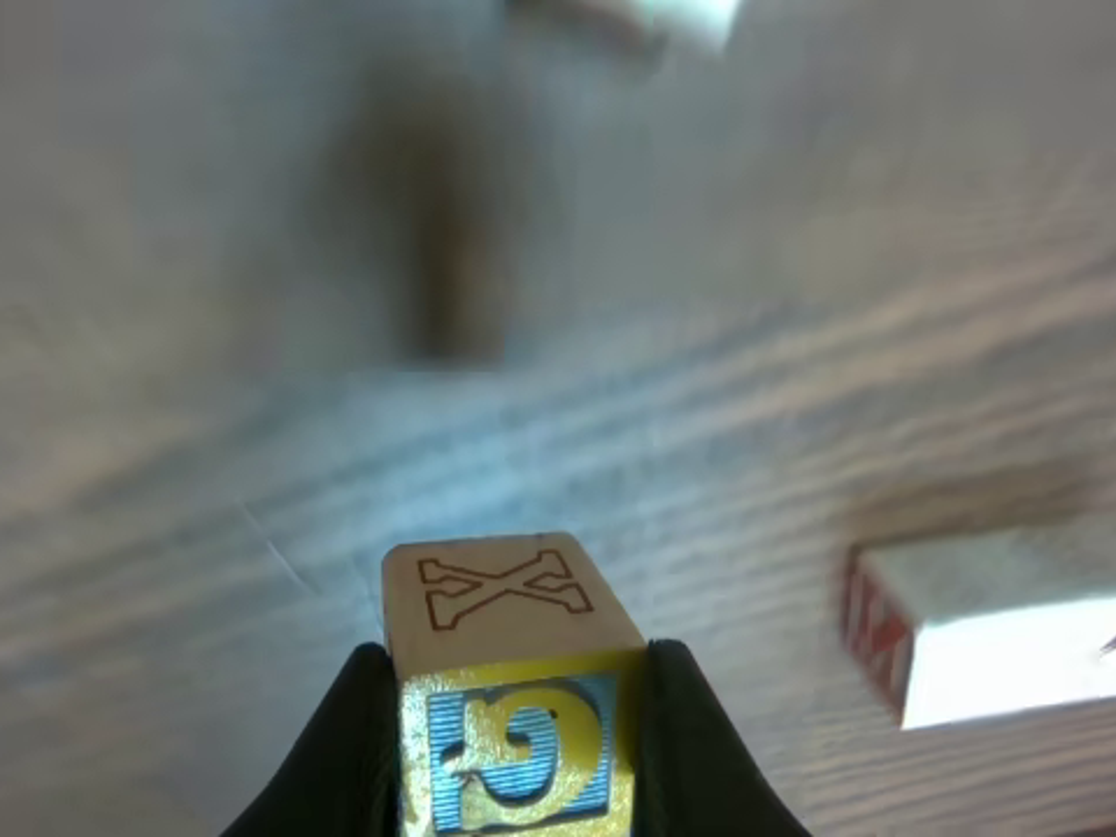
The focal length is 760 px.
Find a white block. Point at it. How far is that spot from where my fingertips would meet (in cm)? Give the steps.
Where the fingertips would meet: at (499, 687), depth ≈ 9.5 cm
White block: at (1012, 619), depth ≈ 15.8 cm
Forward = object depth - fingertip depth = 15.8 - 9.5 = 6.3 cm
Right of the fingertips ≈ 10.7 cm
Down from the fingertips ≈ 0.8 cm
Total distance = √(forward² + right² + down²) = √(6.3² + 10.7² + 0.8²) = 12.4 cm
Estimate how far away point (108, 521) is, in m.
0.165
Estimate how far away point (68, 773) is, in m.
0.196
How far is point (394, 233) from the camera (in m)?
0.143
